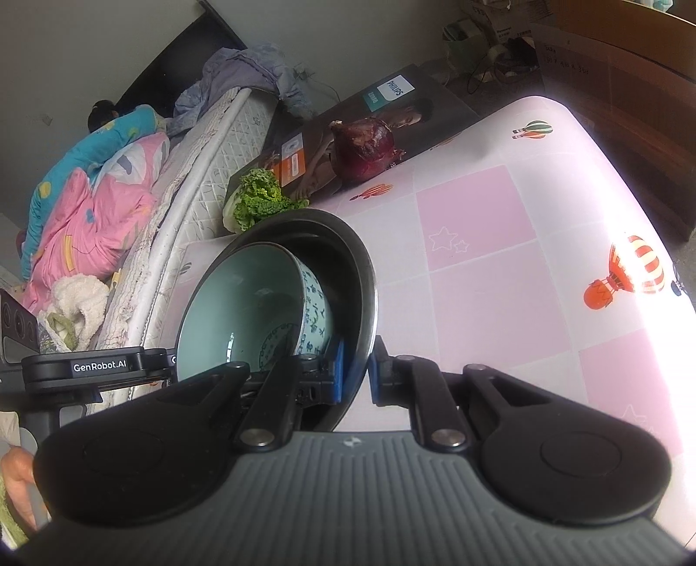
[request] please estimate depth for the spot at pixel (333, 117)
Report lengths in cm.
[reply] 66.7 cm.
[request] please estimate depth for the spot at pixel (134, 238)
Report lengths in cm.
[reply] 70.9 cm.
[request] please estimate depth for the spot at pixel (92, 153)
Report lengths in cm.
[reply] 80.8 cm.
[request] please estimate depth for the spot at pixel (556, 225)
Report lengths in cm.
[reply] 23.5 cm.
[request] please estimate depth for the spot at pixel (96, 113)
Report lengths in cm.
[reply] 123.5 cm.
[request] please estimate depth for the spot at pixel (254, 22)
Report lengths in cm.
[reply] 122.2 cm.
